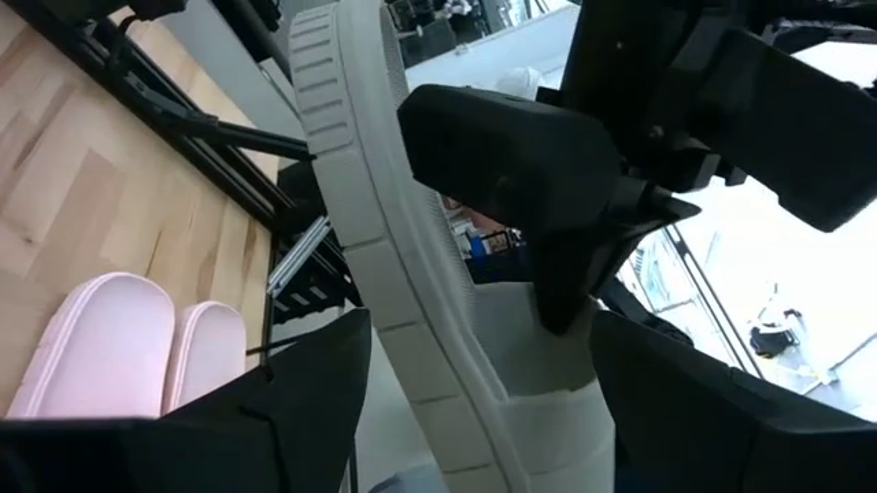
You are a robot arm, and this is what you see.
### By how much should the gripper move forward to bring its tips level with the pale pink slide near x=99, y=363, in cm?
15.7 centimetres

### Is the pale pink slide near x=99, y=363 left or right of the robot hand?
Left

